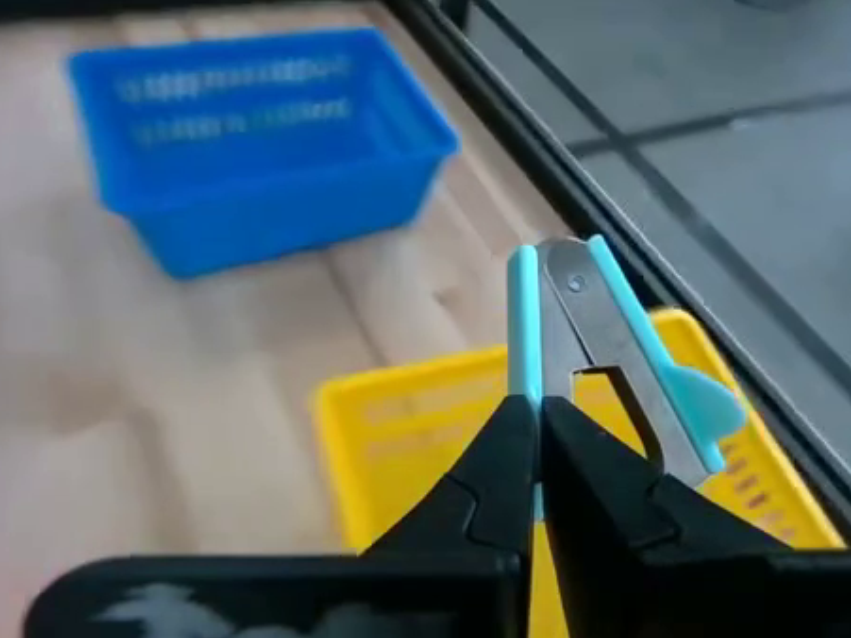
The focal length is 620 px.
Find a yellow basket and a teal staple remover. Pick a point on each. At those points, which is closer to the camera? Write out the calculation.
Yellow basket: pixel (402, 414), depth: about 22.5 cm
Teal staple remover: pixel (582, 331), depth: about 12.7 cm
Compare the depths: 12.7 < 22.5
Answer: teal staple remover
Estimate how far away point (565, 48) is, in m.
2.29
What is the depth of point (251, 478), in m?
0.23
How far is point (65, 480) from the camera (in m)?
0.22
